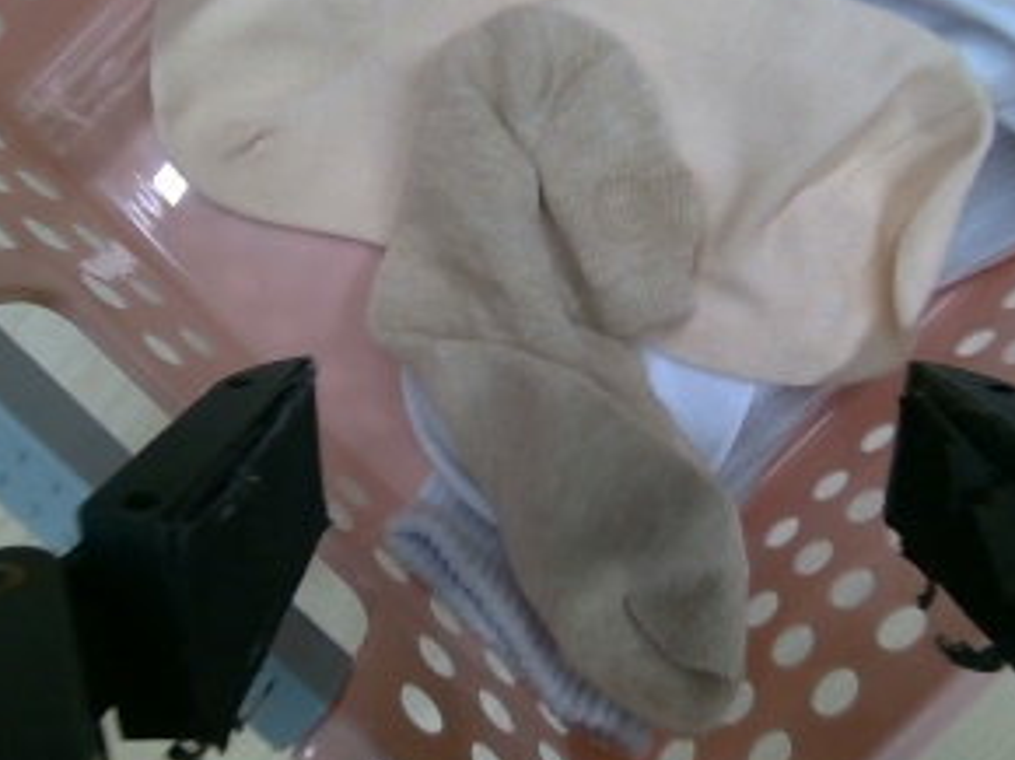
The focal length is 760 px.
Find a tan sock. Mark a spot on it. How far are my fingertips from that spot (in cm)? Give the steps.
Where the fingertips would meet: at (603, 415), depth ≈ 11.4 cm
Tan sock: at (537, 267), depth ≈ 15.3 cm
Ahead = object depth - fingertip depth = 15.3 - 11.4 = 3.9 cm
Right of the fingertips ≈ -1.0 cm
Down from the fingertips ≈ -2.7 cm
Total distance = √(ahead² + right² + down²) = √(3.9² + (-1.0)² + (-2.7)²) = 4.8 cm
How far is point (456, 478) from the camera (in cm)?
17.2
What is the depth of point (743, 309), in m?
0.16
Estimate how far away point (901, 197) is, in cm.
16.4
